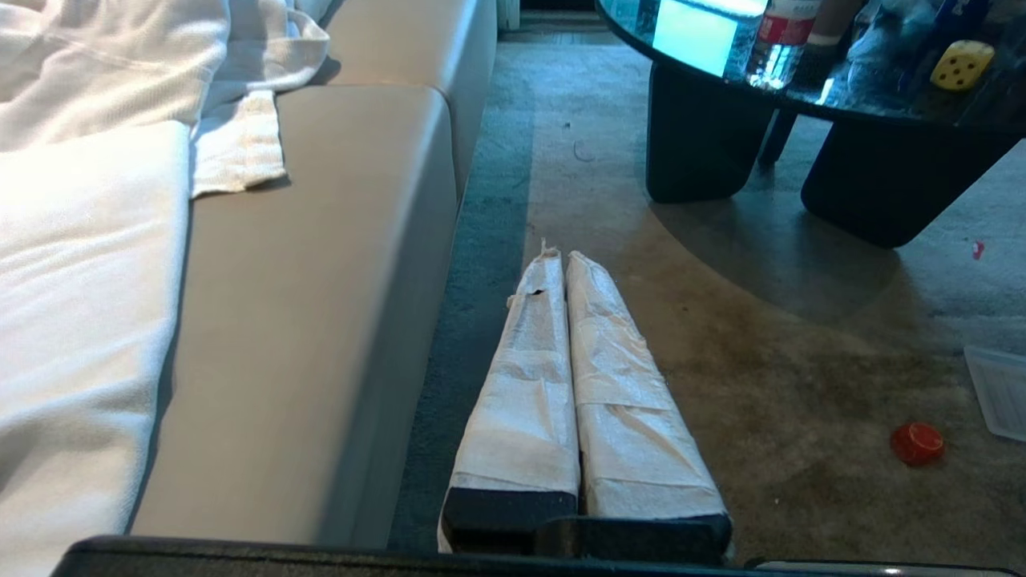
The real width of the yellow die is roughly 0.055 m.
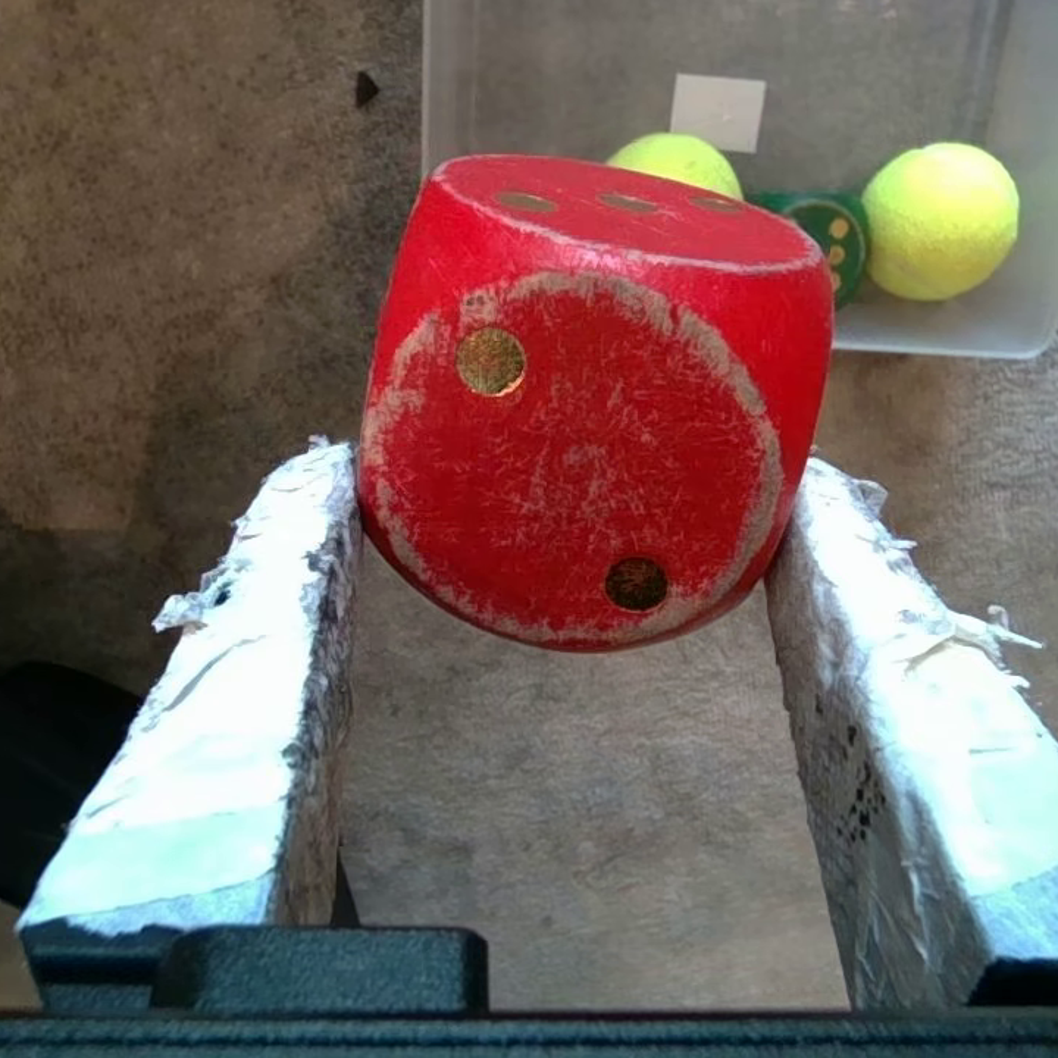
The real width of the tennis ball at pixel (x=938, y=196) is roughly 0.058 m.
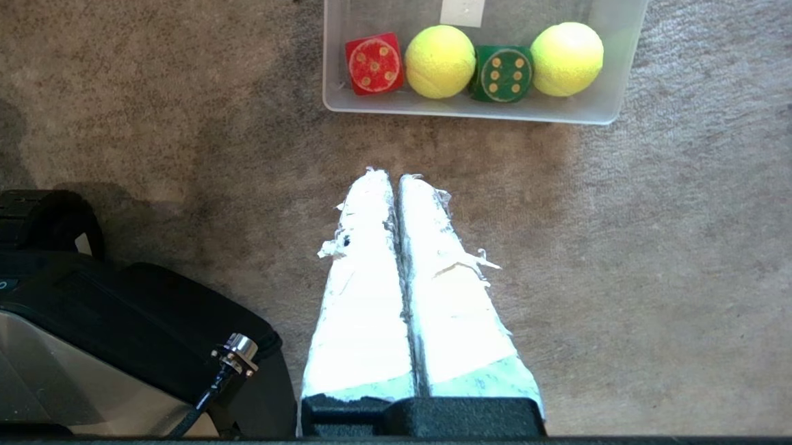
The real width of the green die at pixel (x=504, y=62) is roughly 0.052 m.
